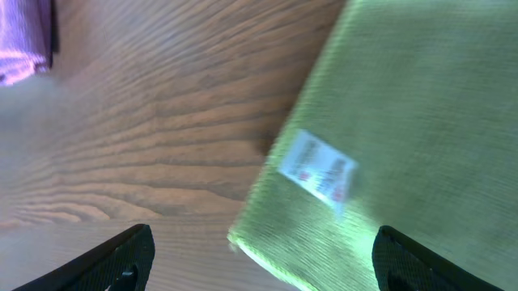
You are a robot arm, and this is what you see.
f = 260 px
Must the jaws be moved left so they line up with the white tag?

no

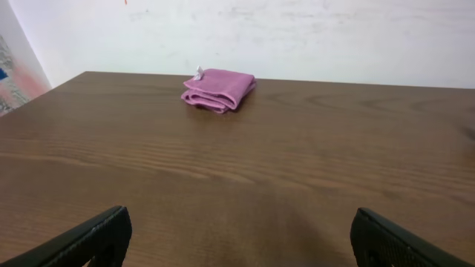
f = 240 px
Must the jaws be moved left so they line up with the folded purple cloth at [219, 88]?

yes

